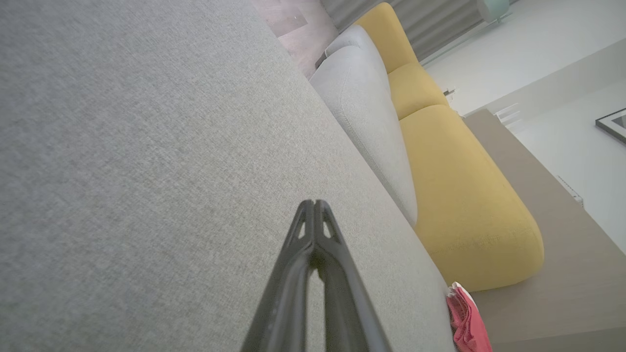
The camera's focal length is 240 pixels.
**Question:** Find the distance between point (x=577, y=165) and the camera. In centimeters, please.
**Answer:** approximately 123.8 centimeters

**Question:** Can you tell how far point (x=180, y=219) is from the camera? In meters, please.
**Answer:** approximately 0.138 meters

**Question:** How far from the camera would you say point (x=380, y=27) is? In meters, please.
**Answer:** approximately 2.500 meters

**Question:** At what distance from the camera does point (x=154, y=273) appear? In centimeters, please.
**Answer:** approximately 12.0 centimeters

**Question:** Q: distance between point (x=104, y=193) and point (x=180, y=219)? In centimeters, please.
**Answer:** approximately 3.8 centimeters

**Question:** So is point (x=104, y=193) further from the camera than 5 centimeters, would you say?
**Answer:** yes

